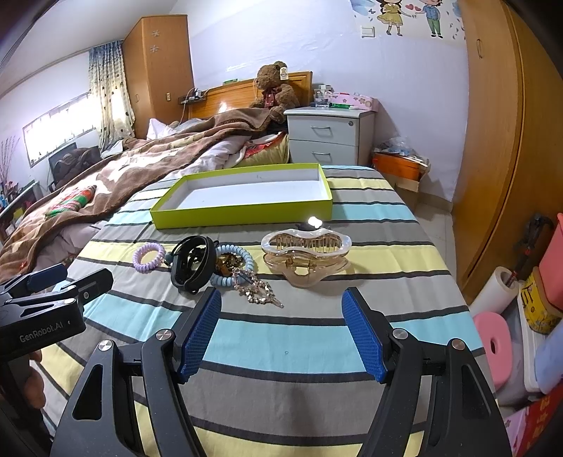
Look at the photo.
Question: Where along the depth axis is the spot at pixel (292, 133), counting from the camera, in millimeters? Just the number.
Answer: 1058

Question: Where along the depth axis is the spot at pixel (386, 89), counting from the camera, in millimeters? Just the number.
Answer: 1002

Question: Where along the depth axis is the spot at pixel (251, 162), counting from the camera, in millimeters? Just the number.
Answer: 997

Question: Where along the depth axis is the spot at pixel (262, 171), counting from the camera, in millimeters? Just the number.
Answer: 403

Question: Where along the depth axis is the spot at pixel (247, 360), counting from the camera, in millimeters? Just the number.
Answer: 150

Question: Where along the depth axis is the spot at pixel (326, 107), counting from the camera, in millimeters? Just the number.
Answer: 1053

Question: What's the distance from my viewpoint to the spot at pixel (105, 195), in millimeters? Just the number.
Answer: 638

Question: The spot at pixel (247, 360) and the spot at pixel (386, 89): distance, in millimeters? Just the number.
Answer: 1496

